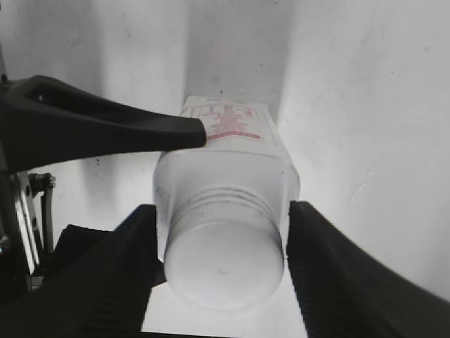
Is the width of the cap above 2 cm? True or false?
=> True
Estimate the distance between the camera and the cap.
=> Around 10.7 cm
